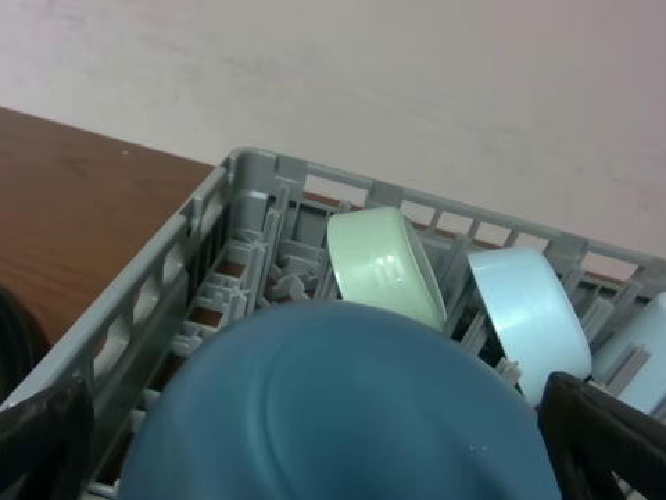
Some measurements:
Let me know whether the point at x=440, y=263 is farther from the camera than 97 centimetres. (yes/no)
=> no
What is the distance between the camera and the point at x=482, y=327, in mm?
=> 309 millimetres
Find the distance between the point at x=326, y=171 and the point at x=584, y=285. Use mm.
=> 252 millimetres
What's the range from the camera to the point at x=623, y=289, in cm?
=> 39.6 centimetres
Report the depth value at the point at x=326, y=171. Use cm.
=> 40.9 centimetres
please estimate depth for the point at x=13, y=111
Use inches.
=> 23.5 inches
